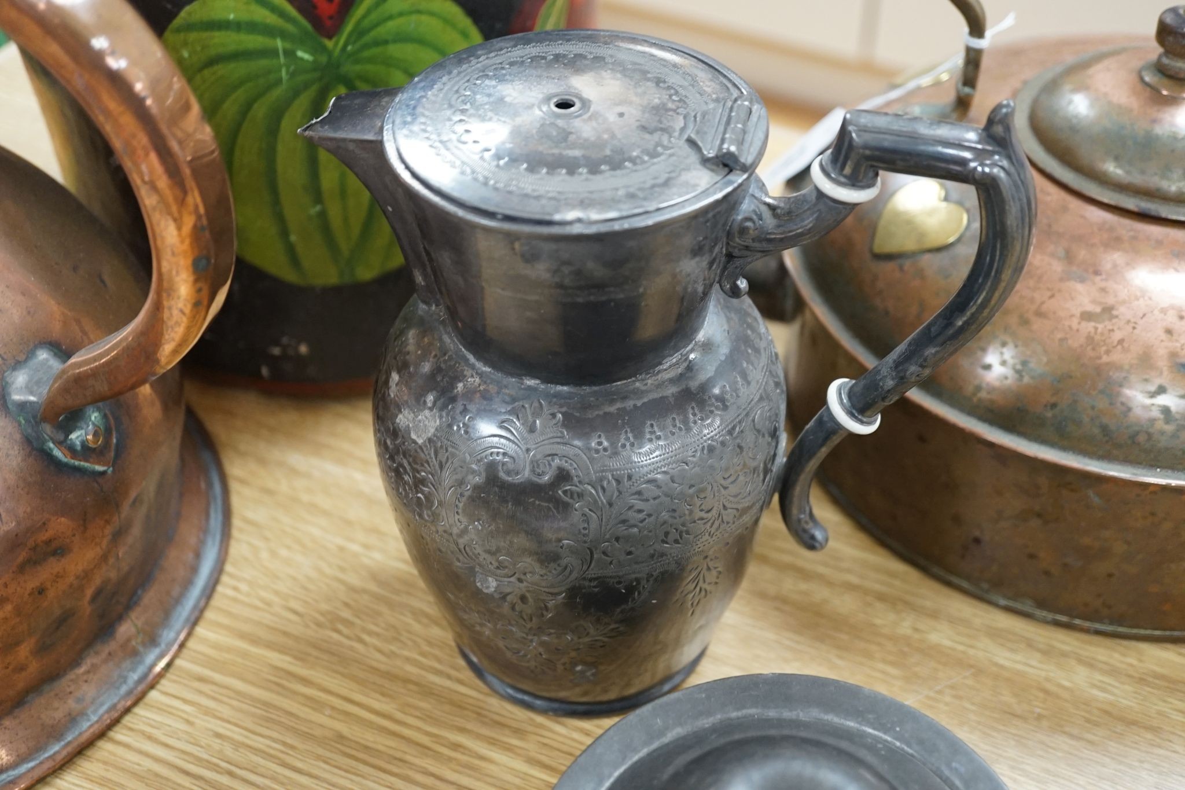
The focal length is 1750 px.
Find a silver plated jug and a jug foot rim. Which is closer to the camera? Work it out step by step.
Silver plated jug: at (616, 339), depth: about 50.7 cm
Jug foot rim: at (580, 706), depth: about 60.5 cm
Compare the depths: 50.7 < 60.5
Closer to the camera: silver plated jug
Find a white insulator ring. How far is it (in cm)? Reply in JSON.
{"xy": [839, 187], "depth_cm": 49.7}
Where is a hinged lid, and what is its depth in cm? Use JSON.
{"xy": [576, 127], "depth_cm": 49.4}
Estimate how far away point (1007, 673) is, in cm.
62.3
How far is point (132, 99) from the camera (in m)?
0.464
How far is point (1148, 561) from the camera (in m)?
0.591
